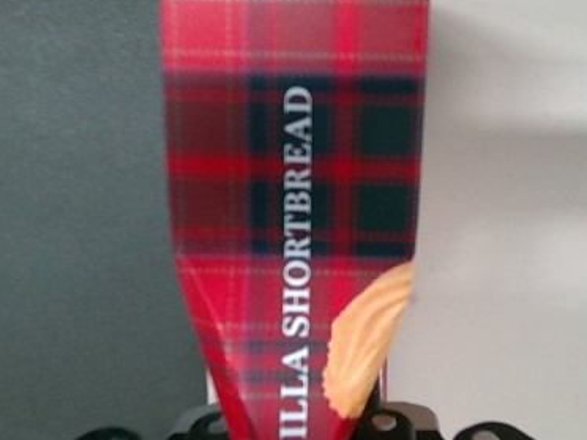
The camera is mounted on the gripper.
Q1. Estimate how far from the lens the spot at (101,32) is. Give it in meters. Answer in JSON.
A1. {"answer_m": 0.198}

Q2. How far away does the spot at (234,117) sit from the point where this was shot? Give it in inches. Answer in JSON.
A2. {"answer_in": 3.7}

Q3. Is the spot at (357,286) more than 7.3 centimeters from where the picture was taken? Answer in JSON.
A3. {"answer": true}

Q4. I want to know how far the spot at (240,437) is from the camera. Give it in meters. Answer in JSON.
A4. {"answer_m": 0.105}

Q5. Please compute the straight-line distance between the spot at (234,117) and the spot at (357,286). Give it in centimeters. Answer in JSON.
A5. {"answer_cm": 3.3}

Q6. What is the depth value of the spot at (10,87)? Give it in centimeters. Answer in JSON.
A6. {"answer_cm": 20.3}

